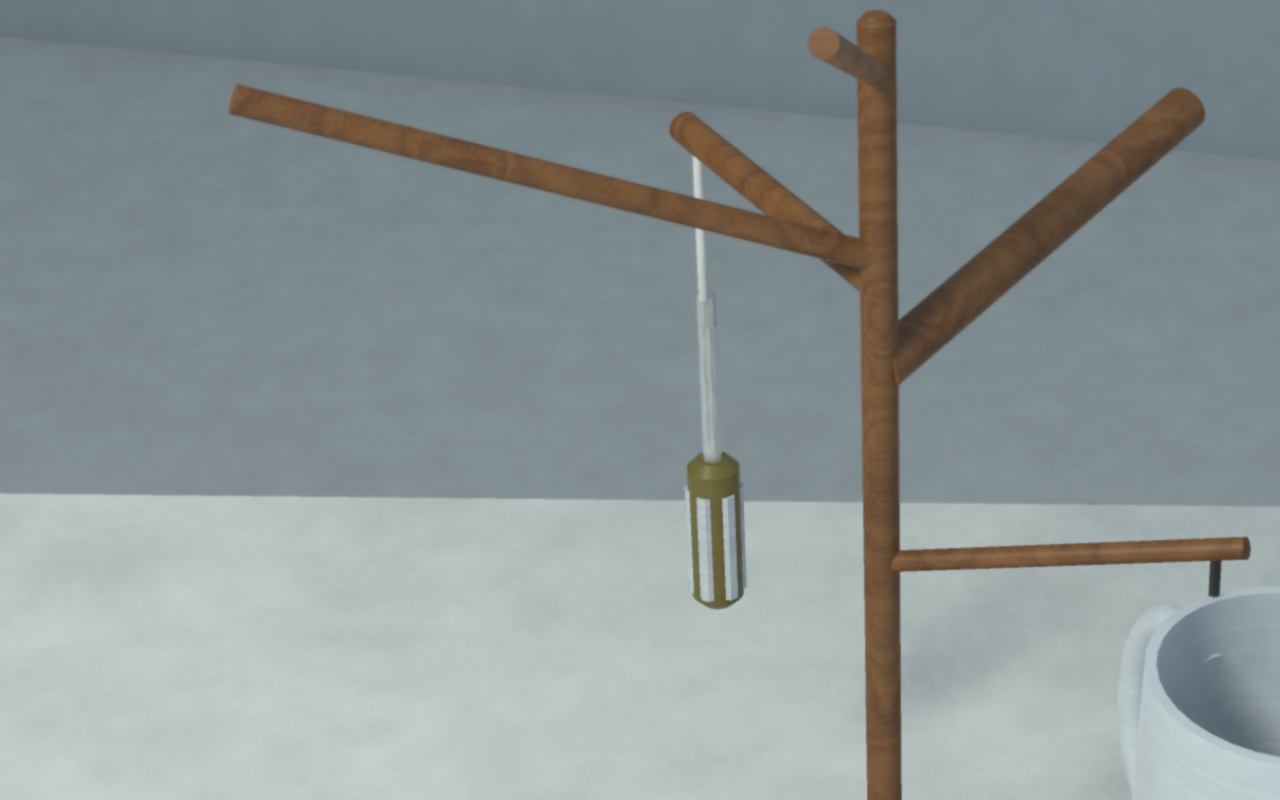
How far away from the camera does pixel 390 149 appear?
727 millimetres

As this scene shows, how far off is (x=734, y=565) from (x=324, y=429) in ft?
6.87

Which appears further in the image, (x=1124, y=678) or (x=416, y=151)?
(x=1124, y=678)

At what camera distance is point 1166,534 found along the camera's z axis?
1133 mm

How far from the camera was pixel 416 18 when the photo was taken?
3798mm

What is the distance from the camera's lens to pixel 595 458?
2.89m

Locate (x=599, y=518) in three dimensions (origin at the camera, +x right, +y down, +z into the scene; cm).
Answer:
(-1.6, 4.7, 116.6)

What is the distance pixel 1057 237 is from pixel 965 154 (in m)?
2.73

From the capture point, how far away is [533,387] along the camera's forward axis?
9.950 feet

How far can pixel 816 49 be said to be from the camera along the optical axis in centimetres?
58.4

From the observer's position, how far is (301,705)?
1.06 metres

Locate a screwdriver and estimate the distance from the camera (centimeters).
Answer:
[714,489], 89.5 centimeters

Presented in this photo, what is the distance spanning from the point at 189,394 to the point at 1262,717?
235.6 cm

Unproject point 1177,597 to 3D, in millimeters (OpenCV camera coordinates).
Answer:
(201, 74, 1092)

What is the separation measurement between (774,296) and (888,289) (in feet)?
7.98

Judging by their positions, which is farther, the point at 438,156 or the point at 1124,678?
the point at 1124,678

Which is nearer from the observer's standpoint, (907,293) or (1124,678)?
(1124,678)

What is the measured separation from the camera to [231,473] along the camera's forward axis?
9.510ft
